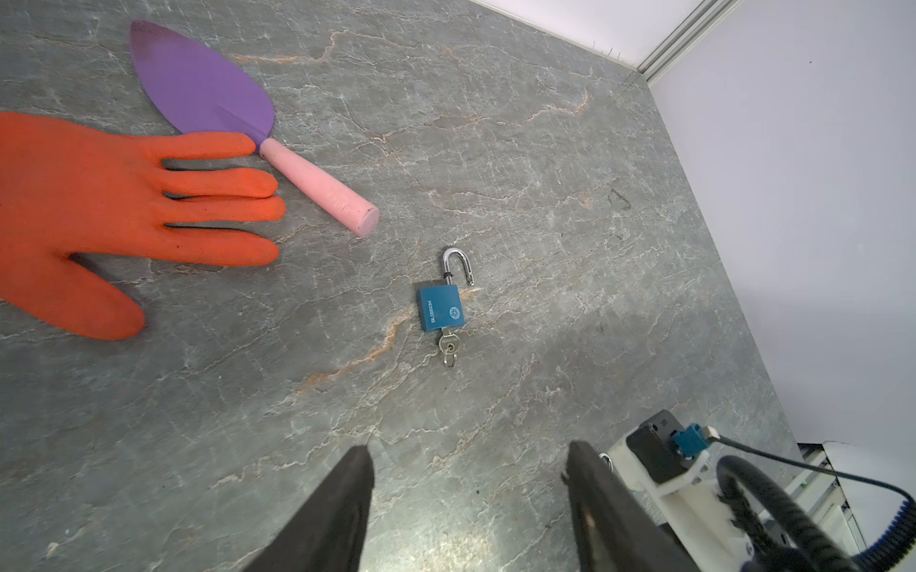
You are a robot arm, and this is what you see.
Q1. In the camera frame, which vertical direction should the end effector take to avoid the purple trowel @ (208,94): down or up?
A1. Down.

Q2. How must the purple trowel @ (208,94) translate in the camera frame (left/right, up/down, forward/back) to arrive where the orange glove @ (89,218) is? I need it in mm.
A2. 19 millimeters left, then 101 millimeters down, then 62 millimeters back.

